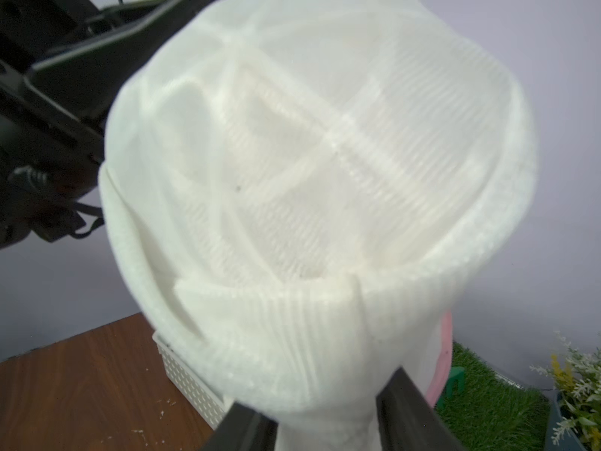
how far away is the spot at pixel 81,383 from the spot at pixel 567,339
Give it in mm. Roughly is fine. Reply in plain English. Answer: Roughly 820 mm.
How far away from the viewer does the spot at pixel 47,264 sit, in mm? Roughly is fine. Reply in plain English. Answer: Looks like 561 mm.
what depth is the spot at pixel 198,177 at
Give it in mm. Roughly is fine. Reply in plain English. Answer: About 67 mm from the camera.
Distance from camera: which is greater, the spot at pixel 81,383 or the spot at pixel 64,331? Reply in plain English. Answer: The spot at pixel 64,331 is the more distant one.
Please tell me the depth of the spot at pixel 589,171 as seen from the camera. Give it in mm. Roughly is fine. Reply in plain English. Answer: The spot at pixel 589,171 sits about 317 mm away.
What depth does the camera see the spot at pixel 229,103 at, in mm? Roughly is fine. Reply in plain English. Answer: The spot at pixel 229,103 sits about 65 mm away.
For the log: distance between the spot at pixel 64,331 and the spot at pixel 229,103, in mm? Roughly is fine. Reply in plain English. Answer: Close to 781 mm.
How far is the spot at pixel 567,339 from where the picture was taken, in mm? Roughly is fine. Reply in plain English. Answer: 366 mm, roughly.
